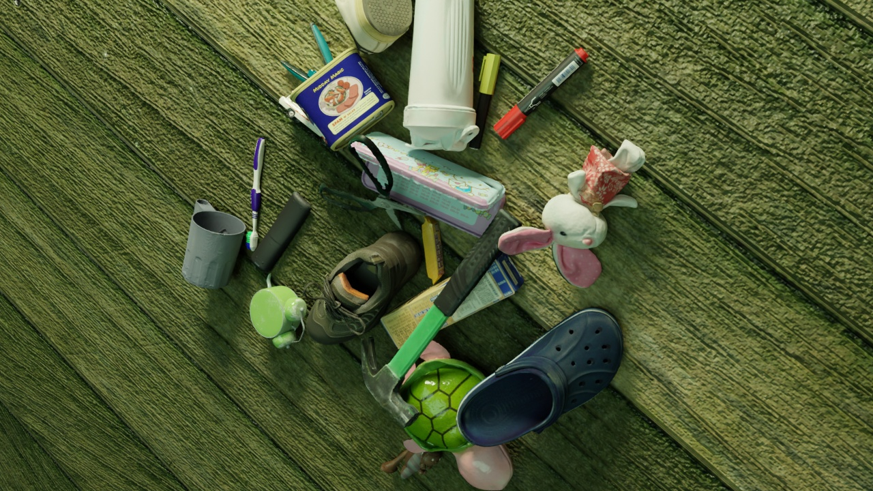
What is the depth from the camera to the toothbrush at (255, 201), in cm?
100.8
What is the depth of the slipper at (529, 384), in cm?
80.7
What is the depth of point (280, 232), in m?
0.991
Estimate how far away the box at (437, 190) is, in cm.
84.5
